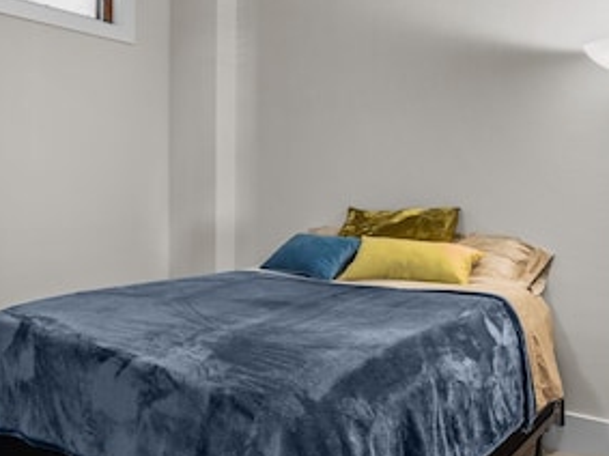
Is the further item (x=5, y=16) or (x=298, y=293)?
(x=5, y=16)

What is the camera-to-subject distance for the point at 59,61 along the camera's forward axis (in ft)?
11.4

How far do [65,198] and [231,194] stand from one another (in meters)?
1.00

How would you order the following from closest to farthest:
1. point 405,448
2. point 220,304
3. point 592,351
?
point 405,448 < point 220,304 < point 592,351

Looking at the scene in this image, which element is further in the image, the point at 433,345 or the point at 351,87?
the point at 351,87

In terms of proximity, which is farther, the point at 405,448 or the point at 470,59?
the point at 470,59

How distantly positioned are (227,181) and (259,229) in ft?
1.21

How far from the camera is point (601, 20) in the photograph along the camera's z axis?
279 cm

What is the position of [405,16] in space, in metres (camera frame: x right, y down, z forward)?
(0.53, -1.11, 3.36)

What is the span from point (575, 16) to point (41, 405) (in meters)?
2.63

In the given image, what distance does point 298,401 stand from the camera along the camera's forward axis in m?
1.42

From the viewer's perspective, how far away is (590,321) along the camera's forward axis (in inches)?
112

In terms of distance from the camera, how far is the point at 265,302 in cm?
235

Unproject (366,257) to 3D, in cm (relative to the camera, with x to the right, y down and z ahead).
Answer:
(28, 13, 292)

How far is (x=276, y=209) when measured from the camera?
387cm

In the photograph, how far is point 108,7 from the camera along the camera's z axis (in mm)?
3867

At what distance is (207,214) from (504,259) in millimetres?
1857

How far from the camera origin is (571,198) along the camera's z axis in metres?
2.88

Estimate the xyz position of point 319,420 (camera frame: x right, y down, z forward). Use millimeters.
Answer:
(30, 408, 1388)

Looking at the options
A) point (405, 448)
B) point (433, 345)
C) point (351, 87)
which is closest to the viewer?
point (405, 448)

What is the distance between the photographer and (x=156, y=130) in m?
4.06

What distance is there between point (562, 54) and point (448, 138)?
2.11 ft

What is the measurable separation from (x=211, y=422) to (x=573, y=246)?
2006 millimetres
